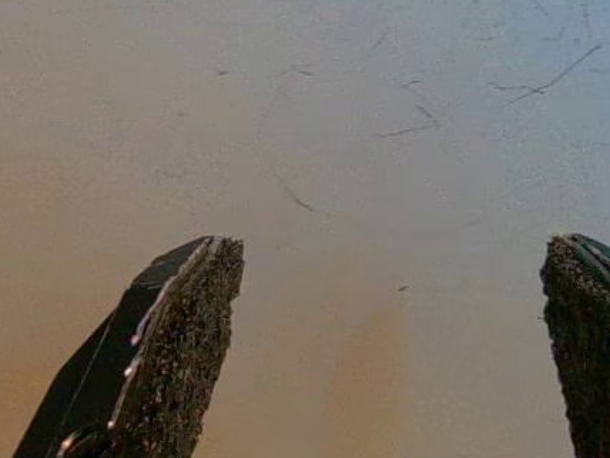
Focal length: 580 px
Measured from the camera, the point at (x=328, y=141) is seventeen centimetres away.
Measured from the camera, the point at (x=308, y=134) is seventeen centimetres away.
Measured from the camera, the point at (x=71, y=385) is eight centimetres away.
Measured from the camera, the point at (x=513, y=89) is seventeen centimetres away.
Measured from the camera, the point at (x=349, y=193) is eighteen centimetres away.
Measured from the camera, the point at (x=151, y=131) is seventeen centimetres away.
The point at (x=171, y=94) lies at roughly seventeen centimetres from the camera.
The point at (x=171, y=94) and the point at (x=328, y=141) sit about five centimetres from each other.
